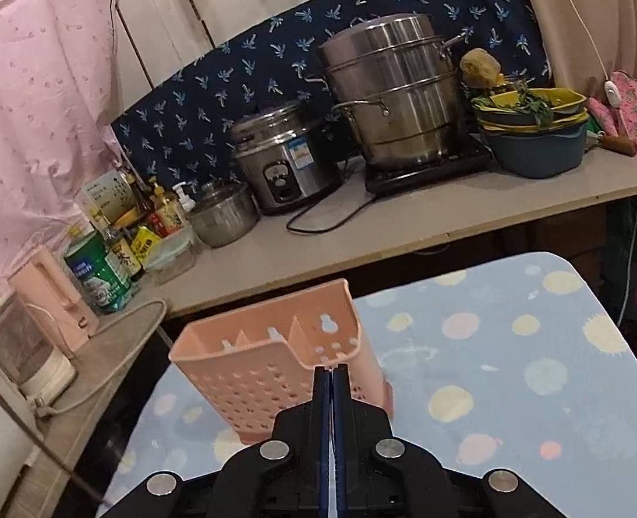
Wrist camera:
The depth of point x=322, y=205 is 87.5 cm.
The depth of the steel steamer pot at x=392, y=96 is 64.4 cm.
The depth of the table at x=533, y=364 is 31.2 cm.
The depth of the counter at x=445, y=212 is 61.1 cm.
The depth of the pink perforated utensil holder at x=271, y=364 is 30.0 cm.
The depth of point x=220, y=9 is 98.4 cm.
